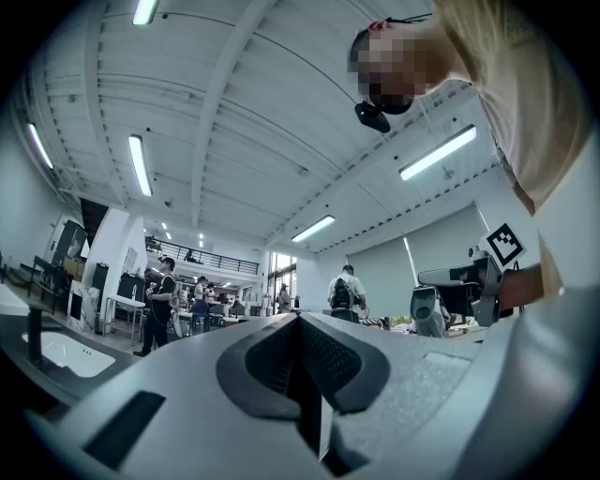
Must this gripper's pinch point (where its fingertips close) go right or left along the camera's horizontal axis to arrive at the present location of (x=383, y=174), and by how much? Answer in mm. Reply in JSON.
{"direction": "right", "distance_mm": 1330}

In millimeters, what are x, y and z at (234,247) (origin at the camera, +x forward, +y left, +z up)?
(4937, 2325, -228)

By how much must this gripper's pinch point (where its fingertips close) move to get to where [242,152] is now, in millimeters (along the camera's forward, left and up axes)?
(1502, 741, 1217)

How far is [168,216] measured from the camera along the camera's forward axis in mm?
2545

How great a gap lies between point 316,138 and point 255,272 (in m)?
4.750

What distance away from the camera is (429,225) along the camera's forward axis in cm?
245.3

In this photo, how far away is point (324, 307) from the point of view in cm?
409.5

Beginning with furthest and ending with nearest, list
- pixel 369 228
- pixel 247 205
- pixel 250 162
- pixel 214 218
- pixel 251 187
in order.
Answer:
1. pixel 369 228
2. pixel 214 218
3. pixel 247 205
4. pixel 251 187
5. pixel 250 162

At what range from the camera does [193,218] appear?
256.0cm

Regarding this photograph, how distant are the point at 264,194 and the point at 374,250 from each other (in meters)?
2.990

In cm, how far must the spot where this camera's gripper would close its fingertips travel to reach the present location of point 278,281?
520.1

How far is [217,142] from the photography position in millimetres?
1445

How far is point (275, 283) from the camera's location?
4.984m

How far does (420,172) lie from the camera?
1.759 metres

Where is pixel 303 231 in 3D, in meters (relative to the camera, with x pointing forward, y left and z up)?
(2.842, -0.101, 0.197)

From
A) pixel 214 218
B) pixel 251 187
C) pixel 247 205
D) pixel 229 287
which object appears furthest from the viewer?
pixel 229 287

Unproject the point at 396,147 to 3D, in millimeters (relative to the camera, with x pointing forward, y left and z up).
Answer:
(1357, -1208, 1154)

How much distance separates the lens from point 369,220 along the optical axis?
309.5 centimetres

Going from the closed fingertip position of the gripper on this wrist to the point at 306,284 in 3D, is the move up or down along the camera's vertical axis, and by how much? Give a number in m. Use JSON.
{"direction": "down", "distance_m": 1.505}

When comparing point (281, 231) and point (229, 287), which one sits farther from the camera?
point (229, 287)

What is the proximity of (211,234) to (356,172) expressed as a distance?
10.791ft

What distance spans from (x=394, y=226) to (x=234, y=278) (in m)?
4.949

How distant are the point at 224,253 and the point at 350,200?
14.253 ft

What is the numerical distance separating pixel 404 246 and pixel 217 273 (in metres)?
5.415

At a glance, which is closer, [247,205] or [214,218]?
[247,205]

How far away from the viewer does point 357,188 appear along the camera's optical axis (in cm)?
220.4
